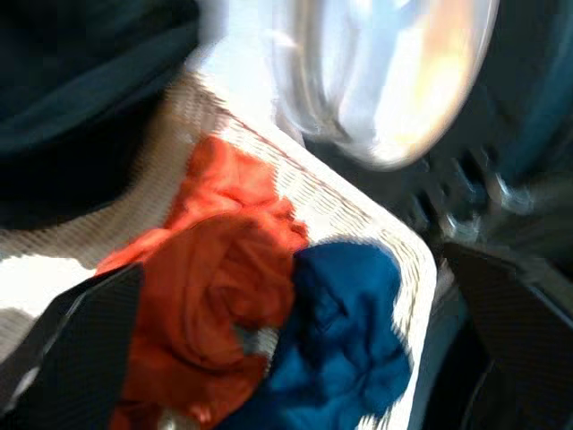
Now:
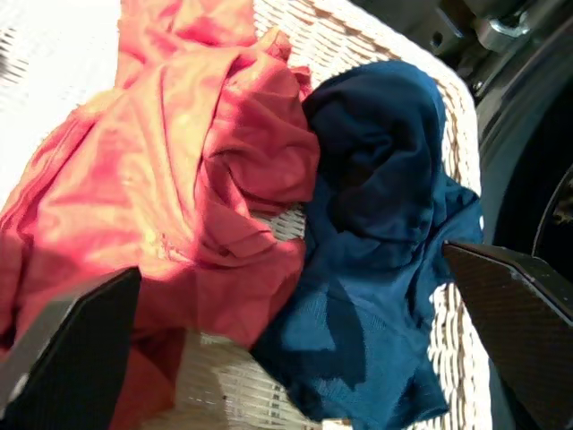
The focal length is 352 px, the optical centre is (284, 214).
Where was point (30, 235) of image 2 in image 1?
hidden
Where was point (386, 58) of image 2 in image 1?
[369, 221]
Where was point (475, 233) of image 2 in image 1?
[402, 385]
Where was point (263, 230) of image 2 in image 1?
[236, 347]
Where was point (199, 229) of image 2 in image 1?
[190, 340]
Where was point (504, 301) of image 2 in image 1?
on the gripper
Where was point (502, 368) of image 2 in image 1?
on the gripper
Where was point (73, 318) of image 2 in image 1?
on the gripper
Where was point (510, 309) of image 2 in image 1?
on the gripper
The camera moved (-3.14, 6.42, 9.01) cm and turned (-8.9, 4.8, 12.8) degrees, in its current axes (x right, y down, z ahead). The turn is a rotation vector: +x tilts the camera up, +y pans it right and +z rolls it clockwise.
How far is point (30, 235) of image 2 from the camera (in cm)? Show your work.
In image 1: hidden, so can't triangulate
Depth ≈ 17.7 cm
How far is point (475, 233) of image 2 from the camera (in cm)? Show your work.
In image 1: (402, 385)
Lens distortion: small
Without the rotation = (402, 385) rotated by (8.9, -4.8, -12.8) degrees = (391, 294)
Disparity in x = 391 - 475 = -84 px
Pixels from centre = 391 - 284 = 107 px
Depth = (focal length × move right - pixels from centre × move ahead) / disparity = (352 × (-3.14) - 107 × 9.01) / (-84) = (-1105.28 - 964.07) / (-84) = -2069.35 / (-84) = 24.6 cm
